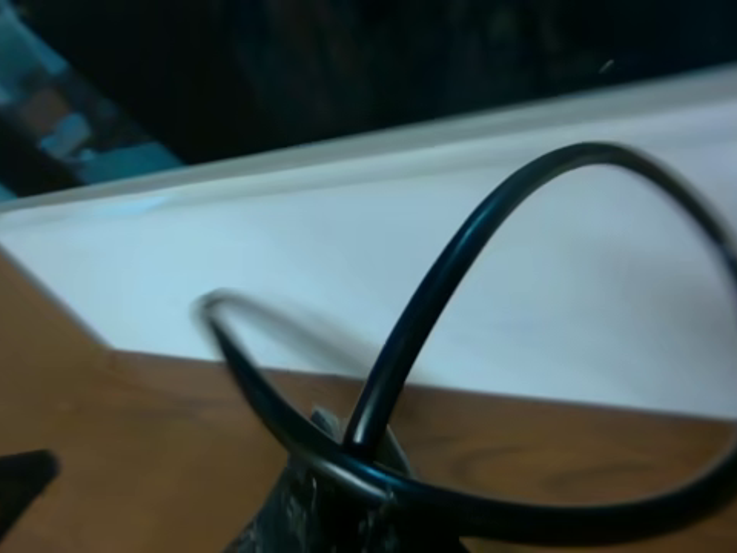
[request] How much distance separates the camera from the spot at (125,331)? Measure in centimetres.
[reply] About 95.6 cm.
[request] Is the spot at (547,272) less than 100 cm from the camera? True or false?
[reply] true
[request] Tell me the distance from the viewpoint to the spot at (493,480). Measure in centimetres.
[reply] 59.7 cm, roughly.
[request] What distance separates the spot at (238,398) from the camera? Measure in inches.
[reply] Estimated at 32.5 in.
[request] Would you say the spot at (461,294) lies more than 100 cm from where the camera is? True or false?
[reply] false
